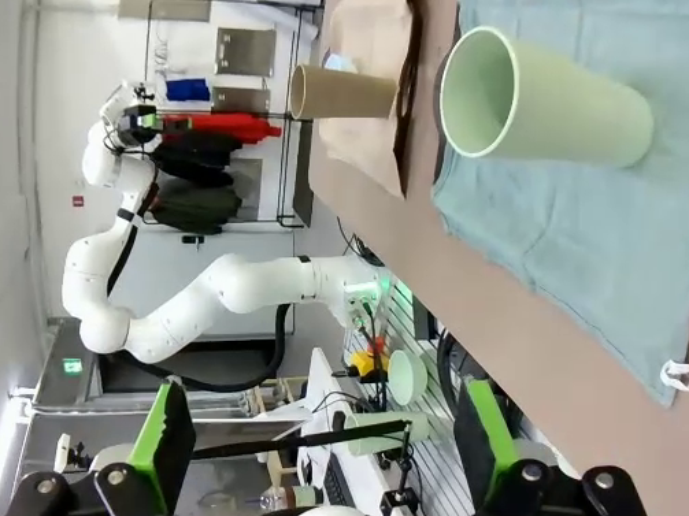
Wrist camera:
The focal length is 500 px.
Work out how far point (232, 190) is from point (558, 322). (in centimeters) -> 404.9 centimeters
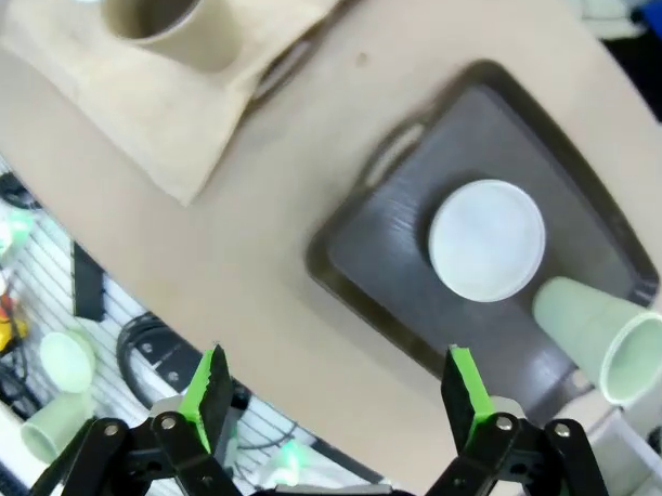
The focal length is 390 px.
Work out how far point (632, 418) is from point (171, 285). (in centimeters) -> 221.5 centimeters
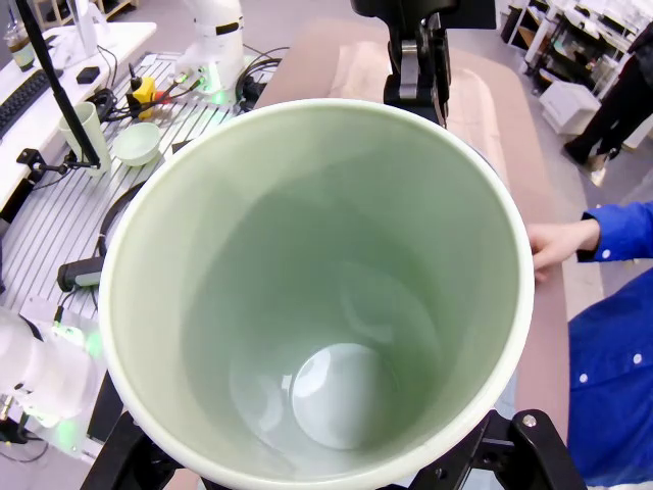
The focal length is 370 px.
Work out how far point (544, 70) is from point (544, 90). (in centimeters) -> 16.8 centimeters
